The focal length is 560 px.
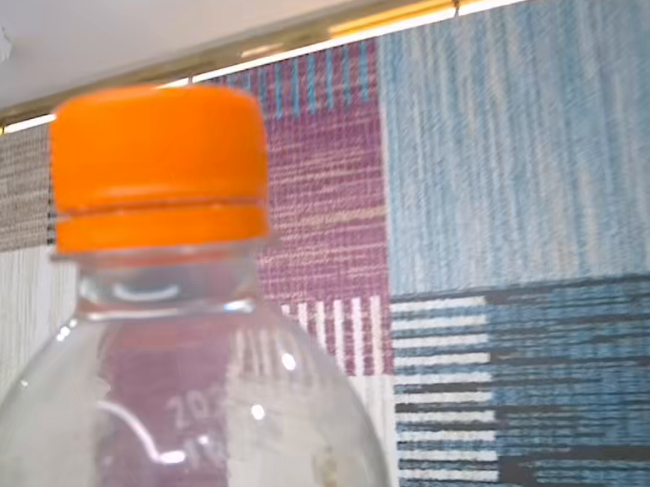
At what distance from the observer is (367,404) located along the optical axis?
0.457m

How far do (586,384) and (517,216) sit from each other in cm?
12.4

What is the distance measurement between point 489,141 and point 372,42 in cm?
12.8

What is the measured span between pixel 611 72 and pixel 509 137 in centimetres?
7.8

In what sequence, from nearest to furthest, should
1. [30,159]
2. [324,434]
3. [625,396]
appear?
1. [324,434]
2. [625,396]
3. [30,159]

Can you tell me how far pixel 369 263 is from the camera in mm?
485

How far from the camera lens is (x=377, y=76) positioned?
526mm

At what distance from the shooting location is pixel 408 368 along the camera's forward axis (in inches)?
18.10

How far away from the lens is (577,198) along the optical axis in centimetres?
47.6

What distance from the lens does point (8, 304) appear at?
537 mm

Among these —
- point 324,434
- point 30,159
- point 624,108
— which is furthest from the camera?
point 30,159

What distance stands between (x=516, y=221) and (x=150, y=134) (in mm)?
429

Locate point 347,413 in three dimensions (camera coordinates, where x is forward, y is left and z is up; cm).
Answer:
(9.0, -0.3, -2.6)

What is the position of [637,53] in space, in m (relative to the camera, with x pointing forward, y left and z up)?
(0.499, -0.217, 0.123)

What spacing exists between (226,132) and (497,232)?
416 millimetres

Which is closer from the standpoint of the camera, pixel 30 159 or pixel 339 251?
pixel 339 251

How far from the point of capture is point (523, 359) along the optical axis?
451mm

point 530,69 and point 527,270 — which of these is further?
point 530,69

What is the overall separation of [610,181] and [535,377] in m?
0.144

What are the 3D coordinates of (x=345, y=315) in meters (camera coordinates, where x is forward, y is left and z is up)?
(0.477, -0.013, -0.058)

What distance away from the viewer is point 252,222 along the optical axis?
0.088 m

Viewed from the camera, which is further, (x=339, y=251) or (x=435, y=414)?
(x=339, y=251)

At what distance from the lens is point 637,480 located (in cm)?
42.1
